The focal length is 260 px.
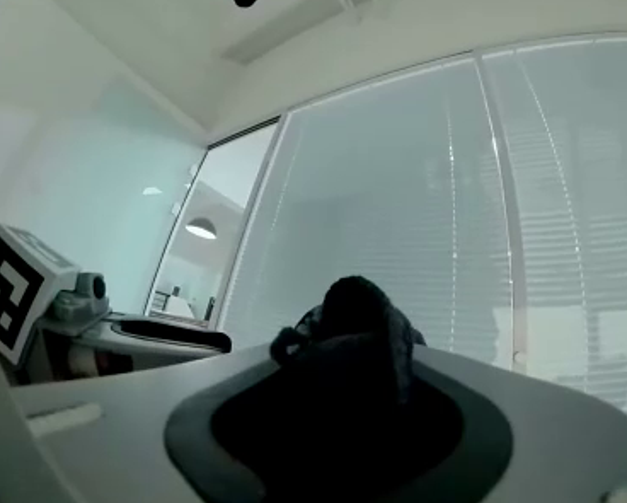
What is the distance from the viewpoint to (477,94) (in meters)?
0.746

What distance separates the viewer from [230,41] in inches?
75.58

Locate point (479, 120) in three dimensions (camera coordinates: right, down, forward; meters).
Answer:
(0.582, -0.456, 0.718)

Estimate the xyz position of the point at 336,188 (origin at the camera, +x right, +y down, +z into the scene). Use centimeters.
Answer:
(9.0, -25.2, 100.6)

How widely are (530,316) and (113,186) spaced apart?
7.110 ft

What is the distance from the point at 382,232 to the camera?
2.695ft

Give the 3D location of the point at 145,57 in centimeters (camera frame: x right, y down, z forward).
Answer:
(-136.3, -143.5, 150.9)

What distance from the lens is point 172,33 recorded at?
1624 mm

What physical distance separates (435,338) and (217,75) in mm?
2647

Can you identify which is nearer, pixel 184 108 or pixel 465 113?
pixel 465 113

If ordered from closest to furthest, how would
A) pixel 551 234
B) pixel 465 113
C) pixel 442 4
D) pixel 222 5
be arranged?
pixel 551 234 < pixel 465 113 < pixel 442 4 < pixel 222 5

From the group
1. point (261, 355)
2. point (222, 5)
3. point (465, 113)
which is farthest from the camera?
point (222, 5)

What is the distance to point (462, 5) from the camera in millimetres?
896

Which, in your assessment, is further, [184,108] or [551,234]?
[184,108]

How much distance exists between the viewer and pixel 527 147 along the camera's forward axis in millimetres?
595

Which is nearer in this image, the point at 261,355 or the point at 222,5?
the point at 261,355

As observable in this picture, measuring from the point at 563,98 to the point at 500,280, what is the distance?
2.304 ft

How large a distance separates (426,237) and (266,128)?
139.9 centimetres

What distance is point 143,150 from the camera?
161.1 cm

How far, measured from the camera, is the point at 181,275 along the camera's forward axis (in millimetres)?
2322

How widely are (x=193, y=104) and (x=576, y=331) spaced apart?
2641 millimetres

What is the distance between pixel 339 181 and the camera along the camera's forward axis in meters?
1.007

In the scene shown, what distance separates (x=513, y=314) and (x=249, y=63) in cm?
283.6
